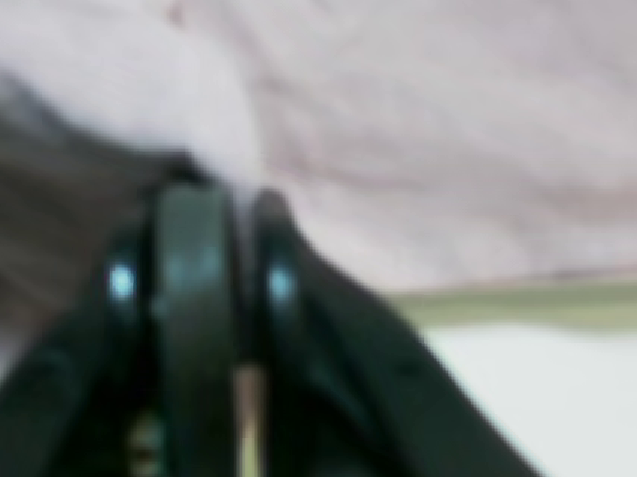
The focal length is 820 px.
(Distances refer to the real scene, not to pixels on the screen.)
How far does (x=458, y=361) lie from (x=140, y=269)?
9.2 cm

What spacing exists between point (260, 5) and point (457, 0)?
0.037 metres

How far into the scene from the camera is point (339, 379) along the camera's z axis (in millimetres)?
86

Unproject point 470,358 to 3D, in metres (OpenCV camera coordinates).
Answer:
(0.031, 0.025, 0.171)

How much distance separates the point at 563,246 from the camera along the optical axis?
0.534 ft

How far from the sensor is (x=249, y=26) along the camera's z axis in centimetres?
16.0

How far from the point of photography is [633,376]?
0.174 meters

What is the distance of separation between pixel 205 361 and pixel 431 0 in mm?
97

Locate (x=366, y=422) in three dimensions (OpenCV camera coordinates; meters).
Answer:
(0.004, 0.018, 0.079)

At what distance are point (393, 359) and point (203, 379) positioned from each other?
21mm

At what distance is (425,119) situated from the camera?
15.9 centimetres

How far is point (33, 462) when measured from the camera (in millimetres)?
68

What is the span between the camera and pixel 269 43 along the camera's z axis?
0.525ft

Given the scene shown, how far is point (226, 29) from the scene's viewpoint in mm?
160

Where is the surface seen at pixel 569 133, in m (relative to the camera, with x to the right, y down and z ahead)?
(0.046, -0.019, 0.160)

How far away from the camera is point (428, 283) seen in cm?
16.5

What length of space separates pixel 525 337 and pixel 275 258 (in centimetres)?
9.0
